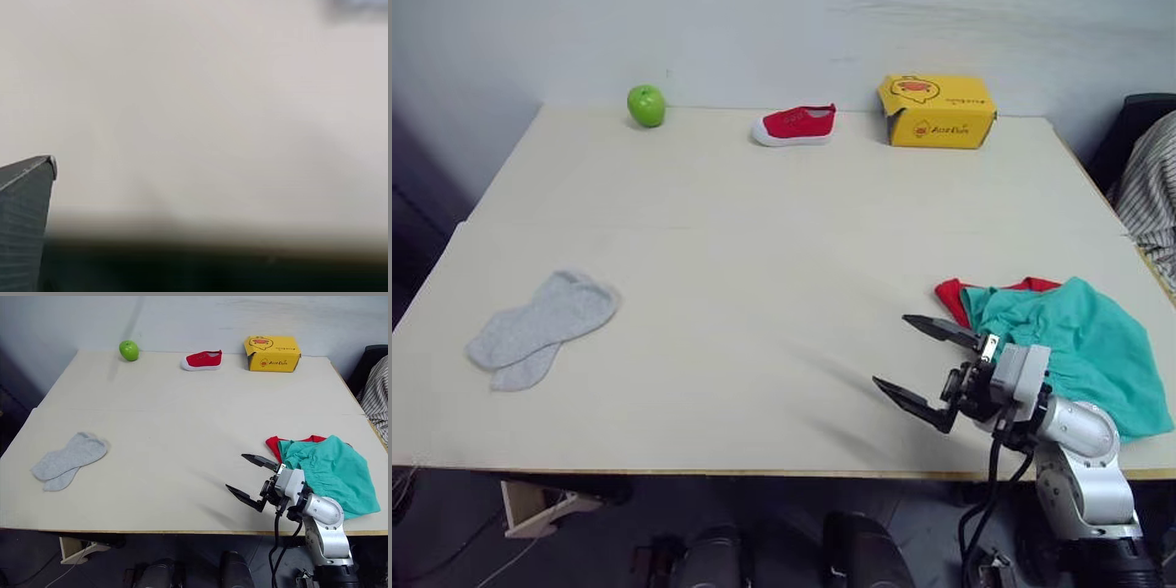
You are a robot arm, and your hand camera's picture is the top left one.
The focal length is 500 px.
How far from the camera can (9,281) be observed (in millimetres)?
75

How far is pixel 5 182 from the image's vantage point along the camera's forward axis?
79mm

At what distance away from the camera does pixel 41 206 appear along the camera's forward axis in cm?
9.5

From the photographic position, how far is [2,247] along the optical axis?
0.073 metres
